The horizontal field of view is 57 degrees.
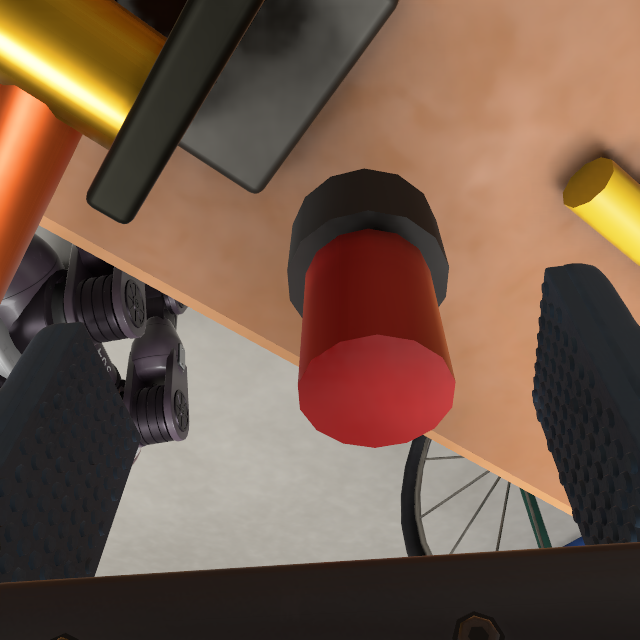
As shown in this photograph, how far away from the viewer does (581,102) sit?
1.009 ft

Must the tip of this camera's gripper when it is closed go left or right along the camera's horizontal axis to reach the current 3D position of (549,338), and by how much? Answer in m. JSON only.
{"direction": "right", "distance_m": 0.046}

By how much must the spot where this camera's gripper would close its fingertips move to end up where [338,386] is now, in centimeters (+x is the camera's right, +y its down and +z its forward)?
(0.5, 0.7, 1.5)

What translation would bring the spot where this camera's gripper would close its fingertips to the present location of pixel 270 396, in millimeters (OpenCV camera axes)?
(-140, 207, 1532)

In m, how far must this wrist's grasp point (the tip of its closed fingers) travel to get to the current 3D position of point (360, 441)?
0.038

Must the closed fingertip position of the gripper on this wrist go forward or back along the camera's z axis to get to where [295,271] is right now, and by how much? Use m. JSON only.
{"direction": "forward", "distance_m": 0.054}

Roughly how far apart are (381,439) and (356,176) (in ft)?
0.283

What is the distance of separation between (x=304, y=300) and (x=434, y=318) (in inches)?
1.60

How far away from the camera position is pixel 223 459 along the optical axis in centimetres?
183.9

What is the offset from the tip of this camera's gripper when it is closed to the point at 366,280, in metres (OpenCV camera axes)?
(0.013, -0.020, 0.023)

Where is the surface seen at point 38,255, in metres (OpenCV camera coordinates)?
(-0.388, -0.089, 0.810)

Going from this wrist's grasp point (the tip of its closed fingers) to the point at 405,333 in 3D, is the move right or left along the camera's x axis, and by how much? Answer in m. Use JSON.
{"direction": "right", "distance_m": 0.021}

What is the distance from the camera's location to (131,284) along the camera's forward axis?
0.847m

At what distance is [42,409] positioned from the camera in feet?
0.349

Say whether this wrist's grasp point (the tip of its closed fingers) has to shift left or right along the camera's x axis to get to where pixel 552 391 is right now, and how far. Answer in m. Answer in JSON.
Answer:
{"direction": "right", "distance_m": 0.047}

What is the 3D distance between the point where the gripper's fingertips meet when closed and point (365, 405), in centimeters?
2.6

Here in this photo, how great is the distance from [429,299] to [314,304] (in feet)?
0.102

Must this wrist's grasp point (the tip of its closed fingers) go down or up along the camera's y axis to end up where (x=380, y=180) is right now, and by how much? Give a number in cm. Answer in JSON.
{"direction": "up", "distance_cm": 5.5}

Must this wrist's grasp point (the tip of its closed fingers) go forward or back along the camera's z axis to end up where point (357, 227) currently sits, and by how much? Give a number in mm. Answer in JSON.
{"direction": "forward", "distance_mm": 44}

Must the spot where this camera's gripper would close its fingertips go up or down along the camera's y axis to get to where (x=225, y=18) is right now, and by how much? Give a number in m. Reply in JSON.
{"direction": "up", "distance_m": 0.096}
